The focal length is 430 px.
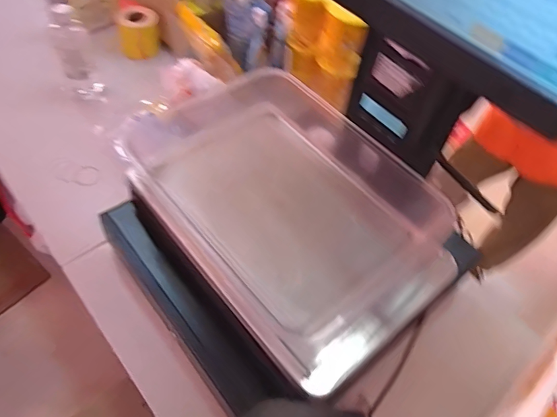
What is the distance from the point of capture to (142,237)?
61.8 cm

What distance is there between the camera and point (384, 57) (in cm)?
49.9

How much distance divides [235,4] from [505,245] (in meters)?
1.014

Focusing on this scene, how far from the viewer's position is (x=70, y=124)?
2.825 ft

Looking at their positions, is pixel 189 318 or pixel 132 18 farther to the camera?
pixel 132 18

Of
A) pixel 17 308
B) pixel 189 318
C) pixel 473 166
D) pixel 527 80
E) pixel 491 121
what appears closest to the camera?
pixel 527 80

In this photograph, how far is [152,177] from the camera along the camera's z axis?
1.819 ft

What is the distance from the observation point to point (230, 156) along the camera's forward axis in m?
0.592

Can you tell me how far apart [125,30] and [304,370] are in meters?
0.796

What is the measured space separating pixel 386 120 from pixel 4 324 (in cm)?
132.1

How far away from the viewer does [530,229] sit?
3.978ft

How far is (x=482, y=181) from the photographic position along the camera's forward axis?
1217mm

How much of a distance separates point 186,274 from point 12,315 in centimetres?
103.2

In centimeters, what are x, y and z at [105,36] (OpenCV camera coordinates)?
(-36.3, -36.2, 90.0)

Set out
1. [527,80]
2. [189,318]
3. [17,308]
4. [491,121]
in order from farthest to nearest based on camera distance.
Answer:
[17,308], [491,121], [189,318], [527,80]

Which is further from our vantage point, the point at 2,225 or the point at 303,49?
the point at 2,225

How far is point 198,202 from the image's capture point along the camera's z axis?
545 millimetres

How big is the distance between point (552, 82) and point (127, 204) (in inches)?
21.14

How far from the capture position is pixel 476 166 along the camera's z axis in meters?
1.193

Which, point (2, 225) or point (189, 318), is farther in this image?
point (2, 225)

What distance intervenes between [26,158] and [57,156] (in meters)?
0.078

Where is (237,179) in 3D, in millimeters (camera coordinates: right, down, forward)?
(-56, -39, 577)

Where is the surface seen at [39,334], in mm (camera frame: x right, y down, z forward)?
(-723, 383, 1297)
